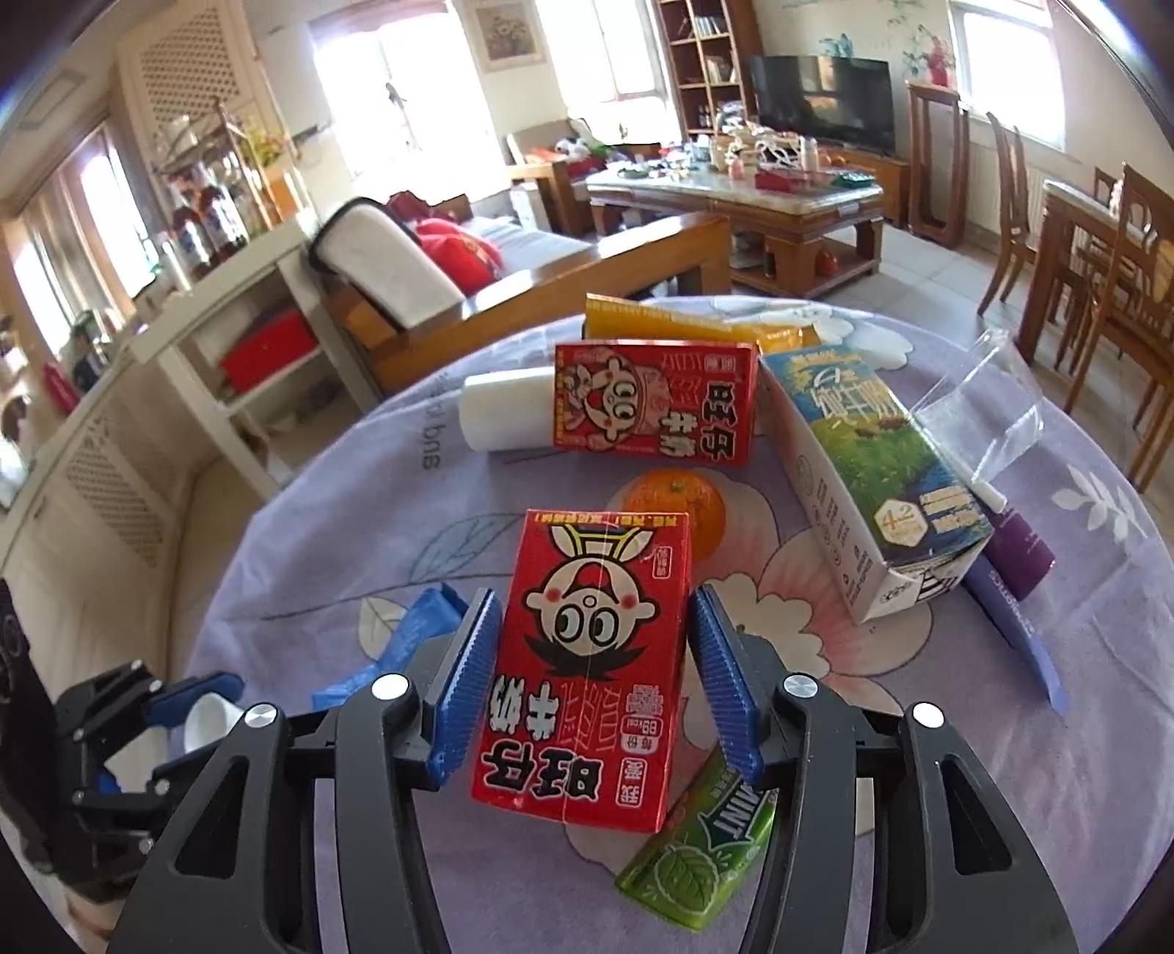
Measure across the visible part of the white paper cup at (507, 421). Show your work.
Real span ~ 4.0 cm
Opposite edges: (504, 371), (509, 450)
Apparent span = sqrt((509 - 504)**2 + (450 - 371)**2) = 79 px
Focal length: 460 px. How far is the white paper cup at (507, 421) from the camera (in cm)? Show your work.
Depth = focal length * real span / apparent span = 460 * 4.0 / 79 = 23.3 cm
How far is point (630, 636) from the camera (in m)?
0.11
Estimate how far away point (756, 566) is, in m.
0.17
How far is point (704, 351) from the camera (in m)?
0.17
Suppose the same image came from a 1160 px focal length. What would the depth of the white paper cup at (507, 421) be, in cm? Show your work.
Depth = focal length * real span / apparent span = 1160 * 4.0 / 79 = 58.7 cm
